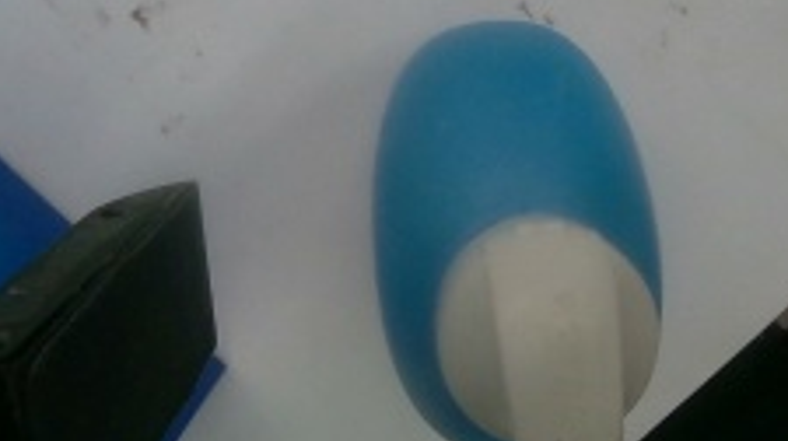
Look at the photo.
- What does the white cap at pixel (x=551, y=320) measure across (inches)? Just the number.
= 1.3
